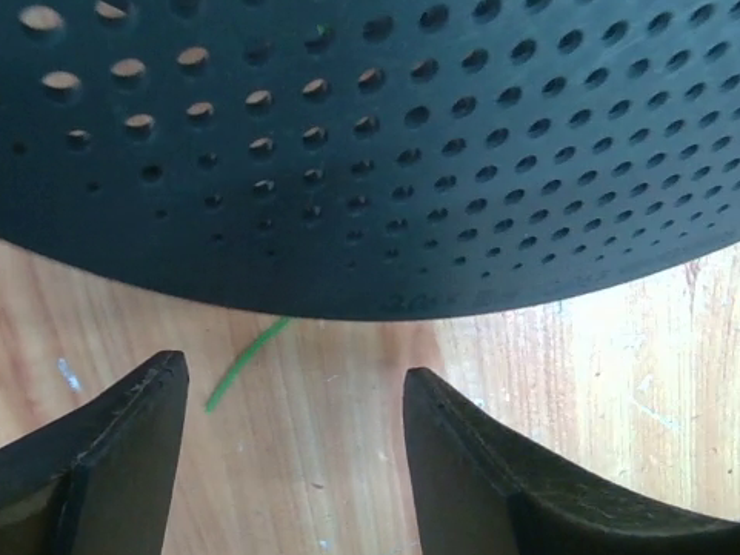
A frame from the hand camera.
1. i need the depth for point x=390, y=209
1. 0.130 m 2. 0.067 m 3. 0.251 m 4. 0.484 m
2. 0.067 m
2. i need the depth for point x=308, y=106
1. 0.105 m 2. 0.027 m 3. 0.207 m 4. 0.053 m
4. 0.053 m
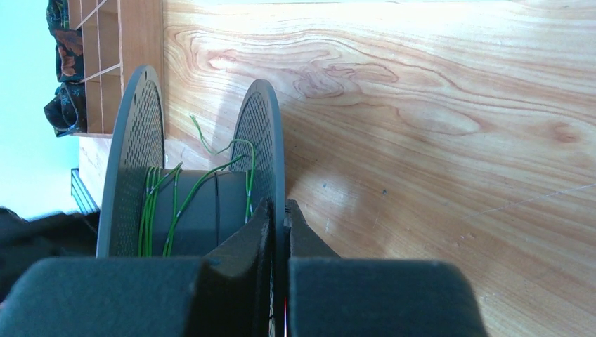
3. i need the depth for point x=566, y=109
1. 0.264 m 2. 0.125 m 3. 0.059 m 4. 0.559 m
2. 0.125 m
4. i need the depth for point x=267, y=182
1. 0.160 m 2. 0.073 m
1. 0.160 m
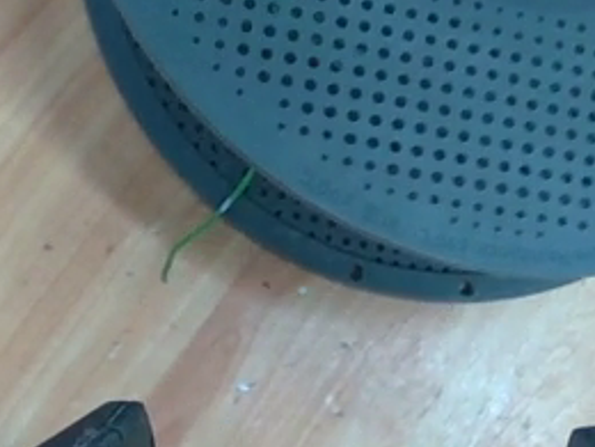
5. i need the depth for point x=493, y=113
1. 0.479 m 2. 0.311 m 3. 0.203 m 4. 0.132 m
3. 0.203 m
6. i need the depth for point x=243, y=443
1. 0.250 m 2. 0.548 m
1. 0.250 m
